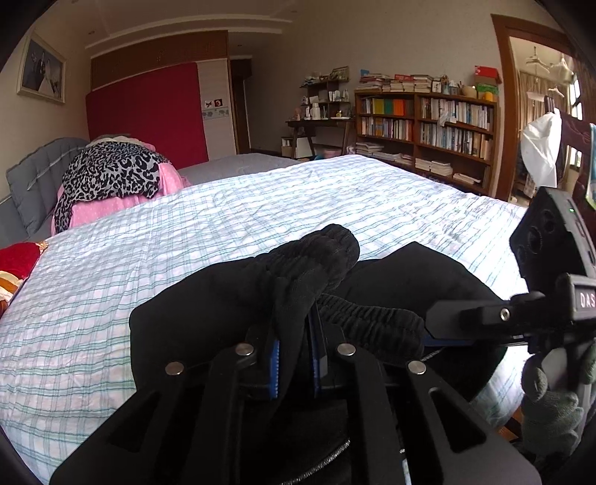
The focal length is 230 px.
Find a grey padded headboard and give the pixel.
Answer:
(26, 183)

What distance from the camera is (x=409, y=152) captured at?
2049 mm

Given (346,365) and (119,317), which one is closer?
(346,365)

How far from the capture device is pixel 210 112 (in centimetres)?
318.4

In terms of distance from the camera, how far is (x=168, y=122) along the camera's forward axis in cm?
262.5

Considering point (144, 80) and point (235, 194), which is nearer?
point (235, 194)

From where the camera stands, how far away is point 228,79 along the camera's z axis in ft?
10.078

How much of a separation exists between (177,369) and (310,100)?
368.9 centimetres

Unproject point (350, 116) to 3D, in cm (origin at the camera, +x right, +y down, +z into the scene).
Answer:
(69.4, -161.0, 249.0)

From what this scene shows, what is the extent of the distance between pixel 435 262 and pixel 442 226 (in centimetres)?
19.7

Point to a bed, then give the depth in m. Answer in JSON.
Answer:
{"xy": [209, 231], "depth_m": 0.456}

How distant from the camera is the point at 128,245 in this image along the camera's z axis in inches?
16.89

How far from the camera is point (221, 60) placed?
2759 mm

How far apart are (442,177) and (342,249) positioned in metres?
2.225

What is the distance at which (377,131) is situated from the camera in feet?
7.380

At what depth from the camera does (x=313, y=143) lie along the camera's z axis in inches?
137.93

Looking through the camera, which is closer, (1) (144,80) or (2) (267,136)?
(1) (144,80)

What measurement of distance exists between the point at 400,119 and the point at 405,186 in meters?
1.926

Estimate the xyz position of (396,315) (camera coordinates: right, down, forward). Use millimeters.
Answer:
(71, 48, 144)

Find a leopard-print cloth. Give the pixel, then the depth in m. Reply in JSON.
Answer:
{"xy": [112, 174], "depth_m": 0.747}
